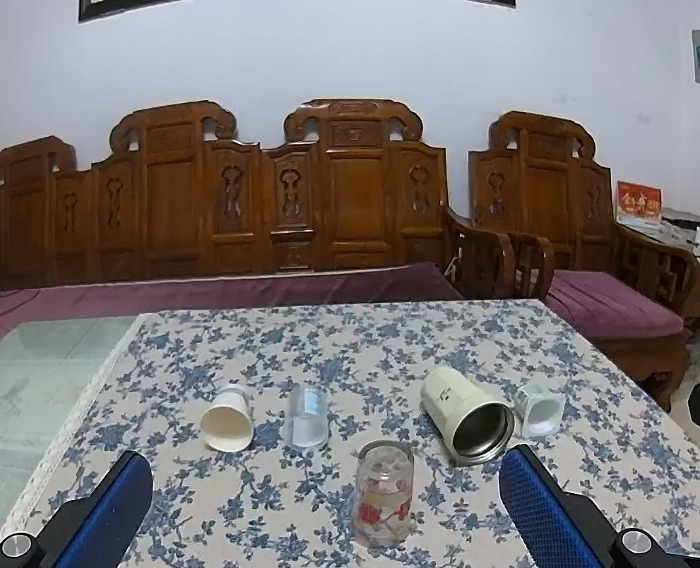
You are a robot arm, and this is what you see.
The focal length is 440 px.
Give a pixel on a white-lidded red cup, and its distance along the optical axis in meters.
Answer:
No white-lidded red cup visible.
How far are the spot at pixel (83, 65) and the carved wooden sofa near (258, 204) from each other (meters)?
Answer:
1.0 meters.
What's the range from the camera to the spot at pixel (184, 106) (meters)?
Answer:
1.5 meters.
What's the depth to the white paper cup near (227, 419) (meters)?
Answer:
0.5 meters.
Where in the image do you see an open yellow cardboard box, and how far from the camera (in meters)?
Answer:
No open yellow cardboard box in view.
